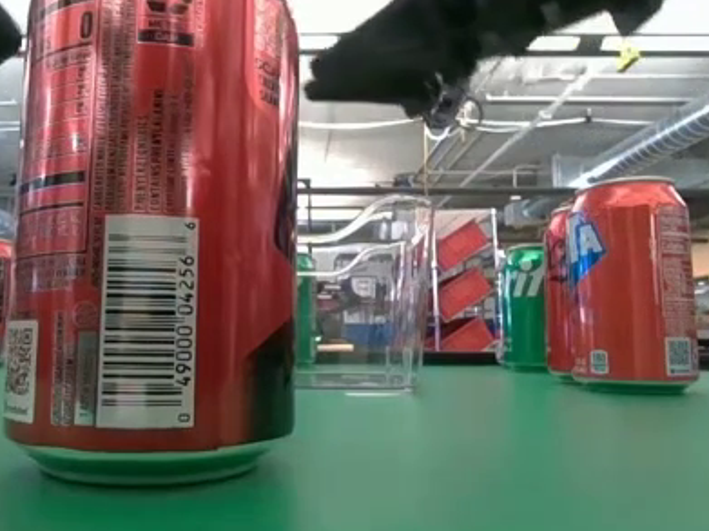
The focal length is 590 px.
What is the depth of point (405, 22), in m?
0.335
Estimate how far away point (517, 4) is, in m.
0.276
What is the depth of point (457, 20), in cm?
31.4
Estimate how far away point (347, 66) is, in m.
0.337
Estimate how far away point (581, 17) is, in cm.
36.4
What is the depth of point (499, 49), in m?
0.360
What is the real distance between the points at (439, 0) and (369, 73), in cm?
5.2
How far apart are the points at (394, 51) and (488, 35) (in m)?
0.051
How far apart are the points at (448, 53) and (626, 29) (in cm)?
14.9
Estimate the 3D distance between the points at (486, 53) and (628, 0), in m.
0.100
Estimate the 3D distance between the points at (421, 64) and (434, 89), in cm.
9.6
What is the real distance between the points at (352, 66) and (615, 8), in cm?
18.4
